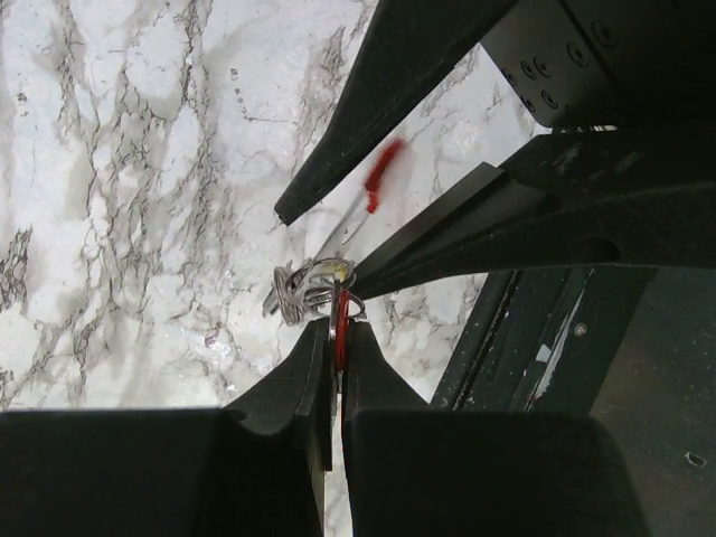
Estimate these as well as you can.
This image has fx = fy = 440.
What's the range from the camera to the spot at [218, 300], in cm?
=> about 38.0 centimeters
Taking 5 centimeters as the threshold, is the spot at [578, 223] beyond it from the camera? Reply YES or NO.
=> YES
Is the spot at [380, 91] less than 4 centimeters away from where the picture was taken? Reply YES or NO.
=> NO
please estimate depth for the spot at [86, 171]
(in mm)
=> about 357 millimeters
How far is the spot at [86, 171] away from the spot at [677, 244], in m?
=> about 0.406 meters
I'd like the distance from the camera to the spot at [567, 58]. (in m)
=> about 0.097 meters
